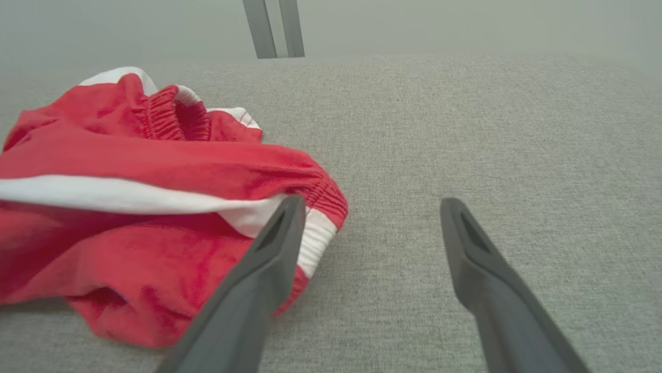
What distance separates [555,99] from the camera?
26.1 cm

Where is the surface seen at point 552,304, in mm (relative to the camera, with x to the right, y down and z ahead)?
(97, 51, 141)

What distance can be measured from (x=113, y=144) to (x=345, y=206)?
4.08 inches

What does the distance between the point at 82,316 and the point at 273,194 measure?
0.094m

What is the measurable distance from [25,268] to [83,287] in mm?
32

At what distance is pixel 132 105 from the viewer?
205 millimetres

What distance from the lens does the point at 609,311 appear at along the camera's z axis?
136mm

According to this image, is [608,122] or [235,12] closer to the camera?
[608,122]

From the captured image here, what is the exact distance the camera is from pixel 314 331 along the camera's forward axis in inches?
5.70

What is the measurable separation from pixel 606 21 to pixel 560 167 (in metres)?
0.602

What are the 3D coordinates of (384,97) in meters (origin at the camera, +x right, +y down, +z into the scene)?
(0.044, -0.072, 0.275)

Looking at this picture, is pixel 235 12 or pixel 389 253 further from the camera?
pixel 235 12

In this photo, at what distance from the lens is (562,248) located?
0.160m

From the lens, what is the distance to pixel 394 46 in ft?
2.081

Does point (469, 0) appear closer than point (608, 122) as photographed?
No

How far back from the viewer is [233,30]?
64.5cm

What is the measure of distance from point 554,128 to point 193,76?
1.060 ft

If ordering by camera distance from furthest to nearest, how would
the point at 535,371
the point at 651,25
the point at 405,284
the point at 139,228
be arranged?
the point at 651,25 → the point at 405,284 → the point at 139,228 → the point at 535,371

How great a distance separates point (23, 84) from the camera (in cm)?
36.7

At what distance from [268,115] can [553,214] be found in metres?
0.202

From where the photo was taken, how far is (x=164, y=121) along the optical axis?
0.198 m

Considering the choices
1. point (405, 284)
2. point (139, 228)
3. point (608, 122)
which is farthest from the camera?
point (608, 122)

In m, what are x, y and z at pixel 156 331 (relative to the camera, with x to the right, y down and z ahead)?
(-0.056, 0.047, 0.115)
